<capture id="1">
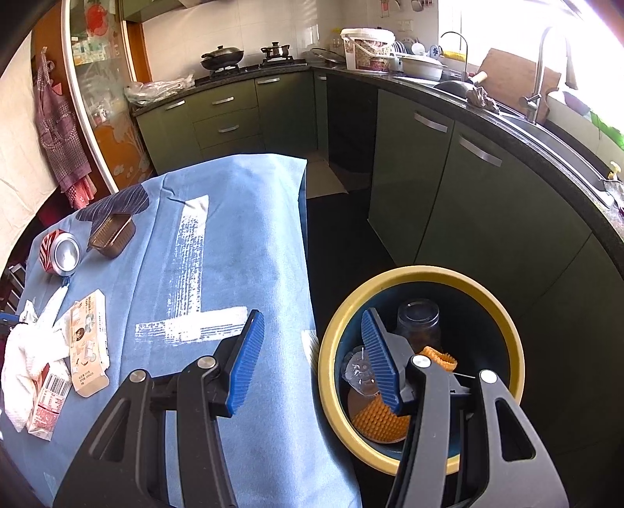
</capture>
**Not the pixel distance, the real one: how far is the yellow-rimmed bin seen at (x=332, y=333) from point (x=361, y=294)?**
About 2.1 inches.

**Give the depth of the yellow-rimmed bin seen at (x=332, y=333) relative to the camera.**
8.7 inches or so.

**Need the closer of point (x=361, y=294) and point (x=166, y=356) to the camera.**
Point (x=166, y=356) is closest.

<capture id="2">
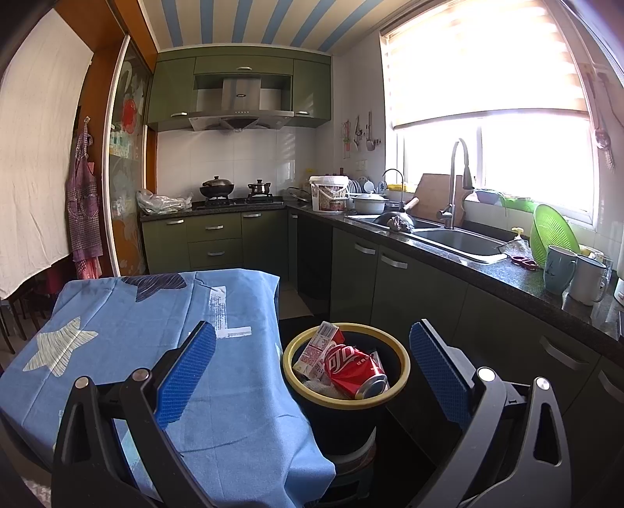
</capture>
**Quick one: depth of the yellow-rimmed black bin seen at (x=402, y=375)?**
Approximately 13.8 inches.

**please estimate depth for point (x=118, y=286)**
20.2 inches.

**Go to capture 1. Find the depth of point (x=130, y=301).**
It's about 8.0 inches away.

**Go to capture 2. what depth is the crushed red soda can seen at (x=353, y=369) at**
About 14.4 inches.

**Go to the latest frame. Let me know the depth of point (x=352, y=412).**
Roughly 12.0 inches from the viewpoint.

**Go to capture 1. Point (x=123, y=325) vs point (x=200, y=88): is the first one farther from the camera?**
No.

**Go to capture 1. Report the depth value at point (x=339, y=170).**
Looks like 55.5 inches.

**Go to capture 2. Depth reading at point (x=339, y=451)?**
That's 15.5 inches.

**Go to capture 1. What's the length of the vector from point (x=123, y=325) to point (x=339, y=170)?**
I get 55.9 inches.

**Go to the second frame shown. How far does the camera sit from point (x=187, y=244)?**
About 71.5 inches from the camera.

